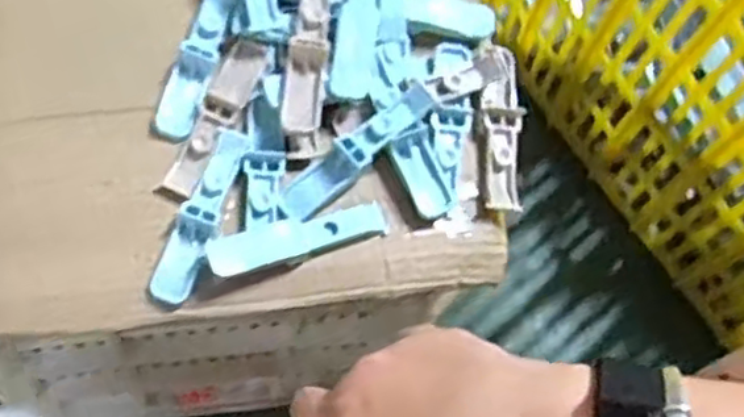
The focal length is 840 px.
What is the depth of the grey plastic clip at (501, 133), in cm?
46.4
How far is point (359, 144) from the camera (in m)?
0.435
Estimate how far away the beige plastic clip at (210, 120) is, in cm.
45.7
